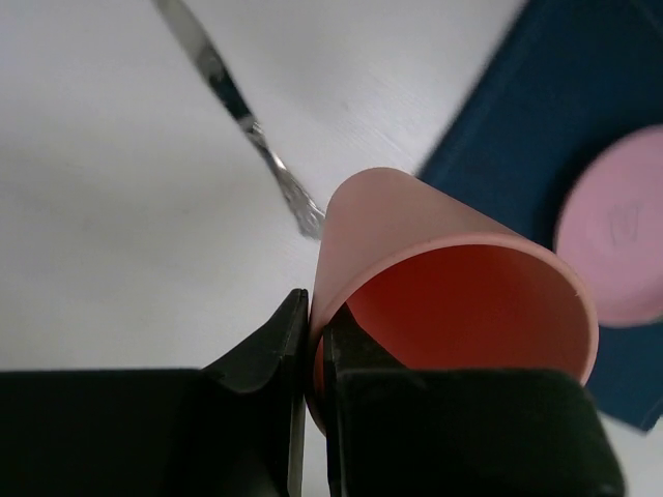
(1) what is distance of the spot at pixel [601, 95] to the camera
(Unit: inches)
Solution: 14.8 inches.
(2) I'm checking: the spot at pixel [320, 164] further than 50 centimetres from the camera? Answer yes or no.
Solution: No.
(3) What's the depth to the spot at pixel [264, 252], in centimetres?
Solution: 35.9 centimetres.
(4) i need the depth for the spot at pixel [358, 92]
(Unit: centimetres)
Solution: 33.6 centimetres.
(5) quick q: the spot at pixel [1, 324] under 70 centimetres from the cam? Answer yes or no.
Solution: Yes.
